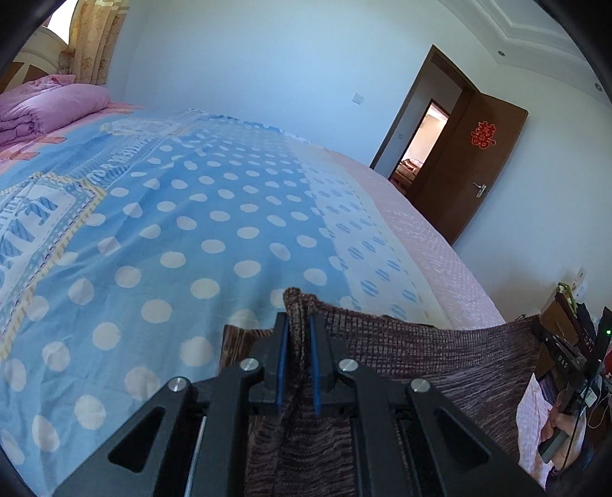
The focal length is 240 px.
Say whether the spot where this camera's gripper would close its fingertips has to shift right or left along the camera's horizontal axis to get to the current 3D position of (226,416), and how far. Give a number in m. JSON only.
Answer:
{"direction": "left", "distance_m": 0.019}

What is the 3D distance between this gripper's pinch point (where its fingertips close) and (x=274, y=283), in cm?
14.0

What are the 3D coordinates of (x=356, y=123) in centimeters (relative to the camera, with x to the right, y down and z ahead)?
(53.6, -127.7, 186.6)

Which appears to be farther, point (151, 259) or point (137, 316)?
point (151, 259)

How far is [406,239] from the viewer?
0.561m

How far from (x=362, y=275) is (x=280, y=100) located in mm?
1892

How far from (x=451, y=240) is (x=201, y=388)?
2.572 m

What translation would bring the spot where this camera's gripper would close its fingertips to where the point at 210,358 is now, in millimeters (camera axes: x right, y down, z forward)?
(-74, 48, 46)

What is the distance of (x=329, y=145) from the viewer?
1980mm

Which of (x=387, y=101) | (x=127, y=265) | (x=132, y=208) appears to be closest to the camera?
(x=127, y=265)

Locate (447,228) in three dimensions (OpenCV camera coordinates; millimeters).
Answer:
(1574, -337, 2111)

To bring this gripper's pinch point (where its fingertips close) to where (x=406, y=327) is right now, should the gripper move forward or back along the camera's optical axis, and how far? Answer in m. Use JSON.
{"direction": "forward", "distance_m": 0.030}

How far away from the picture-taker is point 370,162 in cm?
215.5

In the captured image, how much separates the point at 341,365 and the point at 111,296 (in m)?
0.218

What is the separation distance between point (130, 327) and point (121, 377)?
0.158 feet

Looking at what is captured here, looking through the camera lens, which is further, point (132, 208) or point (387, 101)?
point (387, 101)

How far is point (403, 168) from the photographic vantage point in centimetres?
412.9

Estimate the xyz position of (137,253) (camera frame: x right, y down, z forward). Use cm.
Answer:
(-18.3, -0.8, 22.1)

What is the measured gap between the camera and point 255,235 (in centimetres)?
32.3

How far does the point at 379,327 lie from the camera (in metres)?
0.153

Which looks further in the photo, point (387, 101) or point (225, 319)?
point (387, 101)

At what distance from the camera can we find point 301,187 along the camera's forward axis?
52.0 centimetres

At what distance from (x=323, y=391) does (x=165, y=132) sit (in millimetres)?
726

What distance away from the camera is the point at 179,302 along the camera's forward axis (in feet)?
0.674

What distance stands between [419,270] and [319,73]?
1.925 meters

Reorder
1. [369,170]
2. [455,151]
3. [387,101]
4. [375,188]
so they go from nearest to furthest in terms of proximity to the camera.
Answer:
[375,188] < [369,170] < [387,101] < [455,151]

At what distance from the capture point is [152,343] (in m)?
0.164
